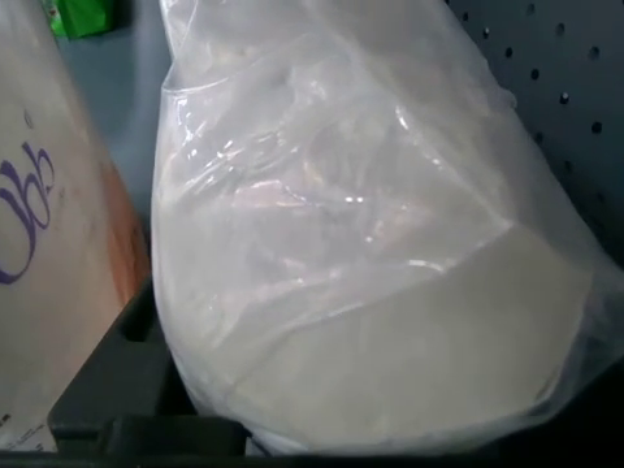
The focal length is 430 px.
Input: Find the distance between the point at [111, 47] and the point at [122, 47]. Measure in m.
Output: Approximately 0.010 meters.
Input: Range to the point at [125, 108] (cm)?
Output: Approximately 32.3 centimeters.
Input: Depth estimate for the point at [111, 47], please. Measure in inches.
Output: Approximately 14.9 inches.
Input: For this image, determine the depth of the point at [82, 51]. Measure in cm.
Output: Approximately 37.4 centimeters.
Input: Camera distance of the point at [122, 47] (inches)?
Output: Approximately 14.9 inches.
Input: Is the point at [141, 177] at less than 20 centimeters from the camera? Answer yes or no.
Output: No.
